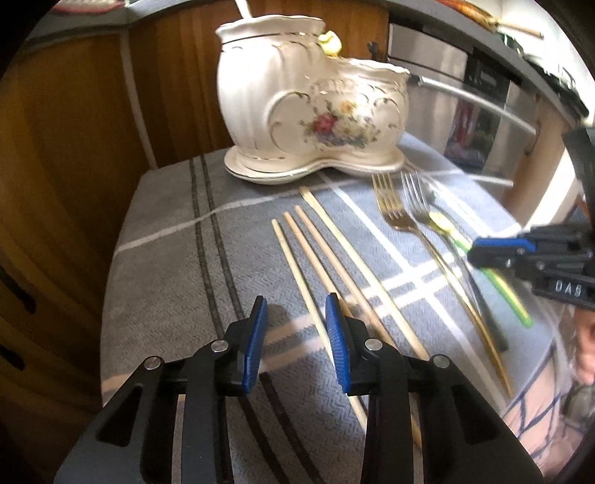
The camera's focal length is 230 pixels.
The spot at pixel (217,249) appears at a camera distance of sixteen centimetres.
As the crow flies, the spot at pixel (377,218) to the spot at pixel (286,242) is eight centimetres.
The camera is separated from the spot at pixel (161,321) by twelve centimetres.
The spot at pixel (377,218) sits eighteen centimetres from the camera.
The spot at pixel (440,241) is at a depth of seventeen centimetres.
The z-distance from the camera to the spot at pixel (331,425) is nine centimetres.
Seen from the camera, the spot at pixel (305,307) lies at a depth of thirteen centimetres.
